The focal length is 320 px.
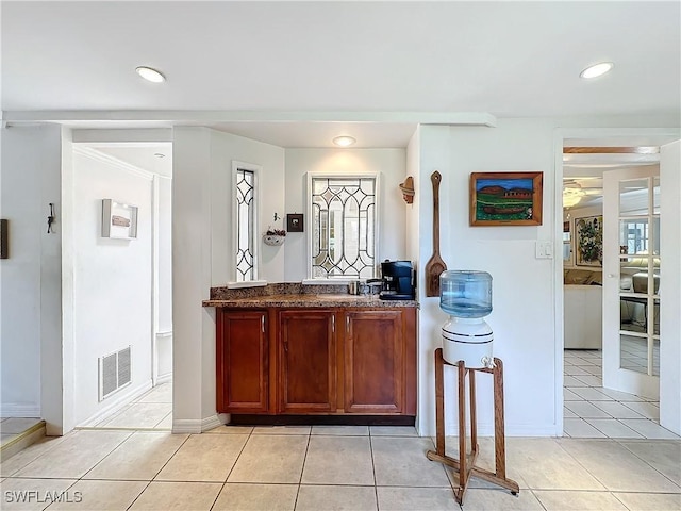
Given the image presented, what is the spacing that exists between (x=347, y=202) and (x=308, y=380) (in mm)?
1559

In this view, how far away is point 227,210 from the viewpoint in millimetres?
2576

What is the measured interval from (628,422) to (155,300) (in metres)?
4.39

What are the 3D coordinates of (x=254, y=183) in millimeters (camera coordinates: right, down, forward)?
(-734, -616, 2783)

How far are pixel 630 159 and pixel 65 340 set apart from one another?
4827 millimetres

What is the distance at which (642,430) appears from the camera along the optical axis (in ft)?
7.95

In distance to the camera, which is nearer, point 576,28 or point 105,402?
point 576,28

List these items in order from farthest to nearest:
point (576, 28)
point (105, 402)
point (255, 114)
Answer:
point (105, 402), point (255, 114), point (576, 28)

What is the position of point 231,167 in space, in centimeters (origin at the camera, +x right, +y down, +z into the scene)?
(-87, -70, 259)

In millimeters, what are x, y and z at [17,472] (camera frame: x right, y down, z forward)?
(-1942, 1302, 1952)

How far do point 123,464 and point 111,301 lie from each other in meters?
1.40

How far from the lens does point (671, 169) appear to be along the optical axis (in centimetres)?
241

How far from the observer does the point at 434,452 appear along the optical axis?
2.08 meters

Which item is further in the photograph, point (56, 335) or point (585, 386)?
point (585, 386)

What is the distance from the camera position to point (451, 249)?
2.38 metres

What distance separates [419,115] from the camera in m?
2.31

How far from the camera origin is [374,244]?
9.67 ft

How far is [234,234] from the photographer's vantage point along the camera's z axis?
2.62 m

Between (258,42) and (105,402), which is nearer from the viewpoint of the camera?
(258,42)

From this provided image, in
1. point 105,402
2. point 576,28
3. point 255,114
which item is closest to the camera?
point 576,28

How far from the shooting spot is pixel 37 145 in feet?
7.83

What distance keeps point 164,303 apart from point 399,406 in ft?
8.78

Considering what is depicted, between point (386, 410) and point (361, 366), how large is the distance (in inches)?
14.7
